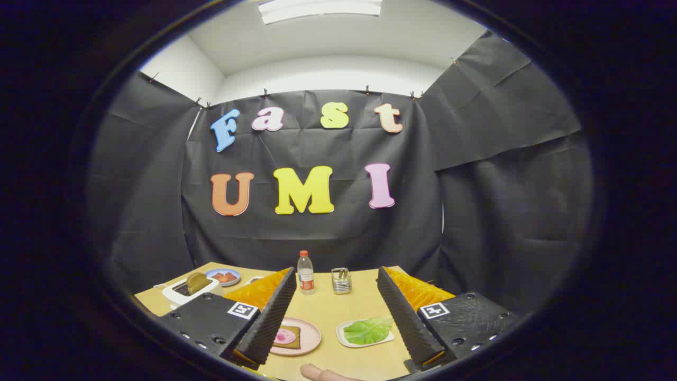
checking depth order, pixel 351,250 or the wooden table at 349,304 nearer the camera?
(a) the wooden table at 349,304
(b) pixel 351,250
a
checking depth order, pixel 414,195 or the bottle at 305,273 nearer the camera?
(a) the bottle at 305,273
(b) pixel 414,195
a
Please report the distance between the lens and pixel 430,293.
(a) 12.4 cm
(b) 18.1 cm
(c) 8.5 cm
c
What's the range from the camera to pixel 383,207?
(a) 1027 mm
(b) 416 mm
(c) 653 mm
a
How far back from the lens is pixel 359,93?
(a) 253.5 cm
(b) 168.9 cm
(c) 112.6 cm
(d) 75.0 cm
c
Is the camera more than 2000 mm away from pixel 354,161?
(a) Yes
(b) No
b
